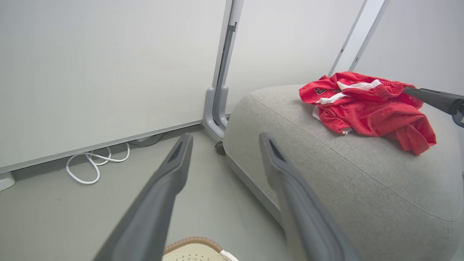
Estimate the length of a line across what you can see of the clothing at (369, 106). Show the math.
Actual size: about 12.2 cm
Opposite edges: (362, 134), (378, 78)
Size in pixels = sqrt((378 - 362)^2 + (134 - 78)^2) = 58 px
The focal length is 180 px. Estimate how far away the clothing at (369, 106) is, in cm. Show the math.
Depth = focal length * actual size / size in pixels = 180 * 12.2 / 58 = 37.9 cm
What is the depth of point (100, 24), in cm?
42.2
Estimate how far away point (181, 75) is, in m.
0.642
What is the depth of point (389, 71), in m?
1.146
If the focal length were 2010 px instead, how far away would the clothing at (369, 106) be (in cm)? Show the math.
Depth = focal length * actual size / size in pixels = 2010 * 12.2 / 58 = 422.8 cm
